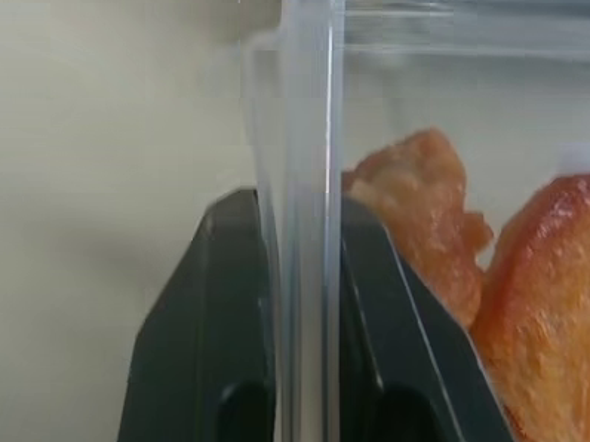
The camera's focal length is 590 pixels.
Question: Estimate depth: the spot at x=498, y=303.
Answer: 0.104 m

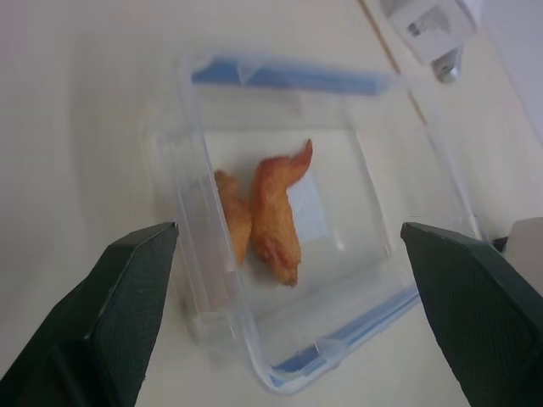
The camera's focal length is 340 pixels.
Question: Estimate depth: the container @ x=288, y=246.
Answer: 0.175 m

